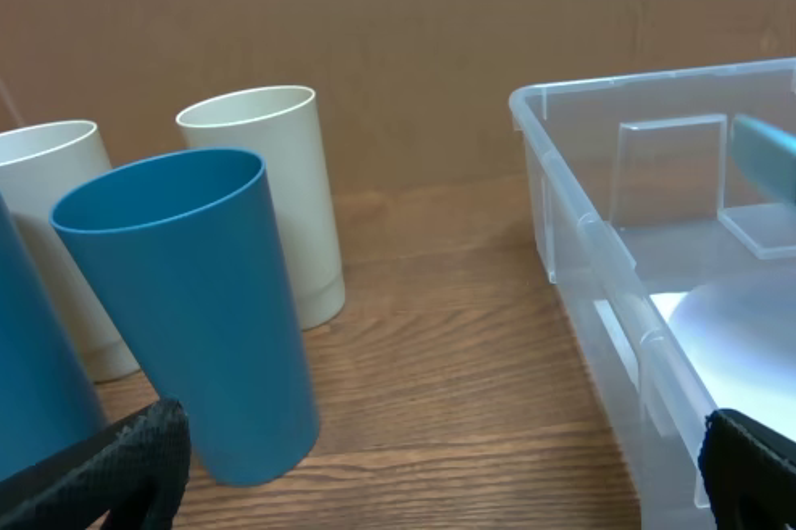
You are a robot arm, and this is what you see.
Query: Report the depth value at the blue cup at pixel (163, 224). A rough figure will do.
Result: Roughly 0.20 m from the viewpoint.
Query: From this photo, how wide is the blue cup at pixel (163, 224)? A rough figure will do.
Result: Maybe 0.08 m.
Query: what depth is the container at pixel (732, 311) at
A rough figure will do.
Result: Maybe 0.34 m.
